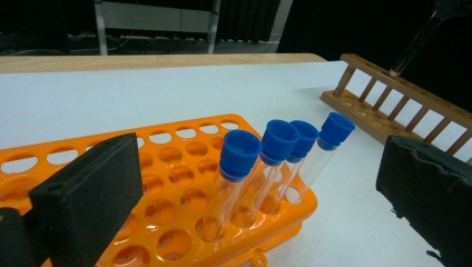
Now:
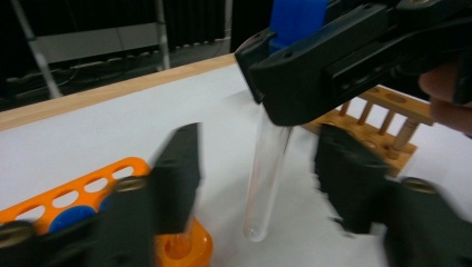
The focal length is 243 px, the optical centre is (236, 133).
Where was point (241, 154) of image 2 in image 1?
hidden
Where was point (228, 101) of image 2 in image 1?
[297, 94]
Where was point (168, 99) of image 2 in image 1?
[242, 79]
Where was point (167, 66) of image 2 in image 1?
[210, 55]
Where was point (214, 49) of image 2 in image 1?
[257, 49]
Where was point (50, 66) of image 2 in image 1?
[106, 30]
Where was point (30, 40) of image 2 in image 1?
[97, 3]
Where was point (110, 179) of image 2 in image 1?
[220, 127]
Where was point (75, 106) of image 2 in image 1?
[156, 65]
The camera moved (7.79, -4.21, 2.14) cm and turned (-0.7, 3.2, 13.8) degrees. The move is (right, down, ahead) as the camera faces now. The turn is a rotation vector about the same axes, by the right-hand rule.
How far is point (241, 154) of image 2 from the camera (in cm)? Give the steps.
Match in image 1: hidden, so can't triangulate
Depth ≈ 31.1 cm
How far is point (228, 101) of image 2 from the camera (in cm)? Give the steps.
Match in image 1: (297, 94)
Lens distortion: small
Corrected for the turn = (297, 94) rotated by (0.7, -3.2, -13.8) degrees = (272, 80)
Parallax in x = 272 − 228 = 44 px
Pixels from centre = 272 − 236 = 36 px
Depth = (focal length × move right − pixels from centre × move ahead) ÷ parallax = (243 × 7.79 − 36 × 2.14) ÷ 44 = (1892.97 − 77.04) ÷ 44 = 1815.93 ÷ 44 = 41.3 cm
